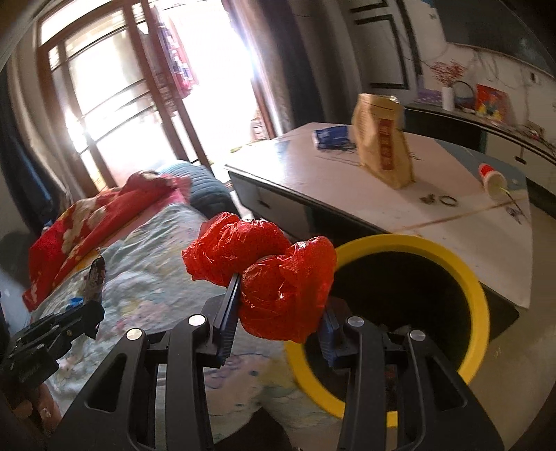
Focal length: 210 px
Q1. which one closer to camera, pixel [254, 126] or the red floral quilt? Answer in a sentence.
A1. The nearer to the camera, of pixel [254, 126] and the red floral quilt, is the red floral quilt.

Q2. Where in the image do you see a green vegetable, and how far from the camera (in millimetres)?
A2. I can't tell, because I don't see any green vegetable.

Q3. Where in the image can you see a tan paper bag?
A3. [382, 153]

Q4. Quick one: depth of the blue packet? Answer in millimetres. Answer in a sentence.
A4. The camera sees the blue packet at a depth of 837 mm.

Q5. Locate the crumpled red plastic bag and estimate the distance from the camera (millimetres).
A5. [271, 271], 106 mm

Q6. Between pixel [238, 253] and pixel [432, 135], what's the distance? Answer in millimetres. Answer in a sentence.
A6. The vector from pixel [238, 253] to pixel [432, 135] has a length of 1742 mm.

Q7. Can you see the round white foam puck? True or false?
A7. false

